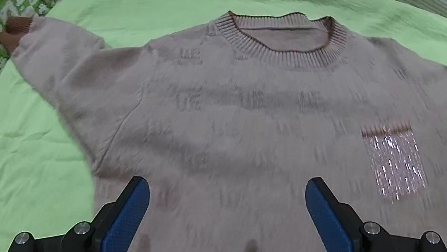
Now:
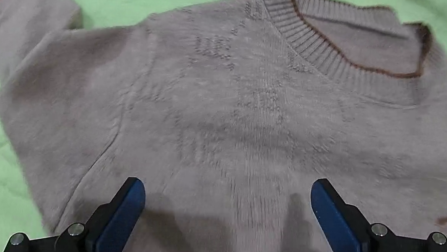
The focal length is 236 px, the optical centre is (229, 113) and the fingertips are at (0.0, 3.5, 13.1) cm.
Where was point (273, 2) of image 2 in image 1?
[221, 24]
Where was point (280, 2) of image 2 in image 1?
[225, 23]
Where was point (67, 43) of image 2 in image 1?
[101, 56]
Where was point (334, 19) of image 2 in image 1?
[261, 27]
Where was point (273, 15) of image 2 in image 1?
[222, 31]
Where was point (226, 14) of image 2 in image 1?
[195, 34]
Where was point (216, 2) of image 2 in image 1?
[188, 29]
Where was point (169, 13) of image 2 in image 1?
[162, 38]
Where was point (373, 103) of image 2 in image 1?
[291, 70]
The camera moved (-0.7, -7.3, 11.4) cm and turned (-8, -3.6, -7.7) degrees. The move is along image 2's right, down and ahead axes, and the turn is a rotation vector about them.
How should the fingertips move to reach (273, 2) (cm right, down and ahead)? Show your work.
Same point in image 1: (221, 24)
Lens distortion: too large to triangulate
Depth by eye ≈ 16.6 cm
Right of the camera ≈ 3.4 cm
Down from the camera ≈ -8.6 cm
Offset = (right, down, depth) − fingertips = (3.4, -8.6, 16.6) − (0.0, 3.5, 13.1) = (3.4, -12.1, 3.5) cm
Would closing now pinch that exact spot? no
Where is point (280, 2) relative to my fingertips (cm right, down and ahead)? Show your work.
Same point in image 1: (225, 23)
Lens distortion: too large to triangulate
Depth by eye ≈ 16.5 cm
Right of the camera ≈ 3.9 cm
Down from the camera ≈ -8.6 cm
Offset = (right, down, depth) − fingertips = (3.9, -8.6, 16.5) − (0.0, 3.5, 13.1) = (3.9, -12.1, 3.4) cm
Would closing now pinch that exact spot? no
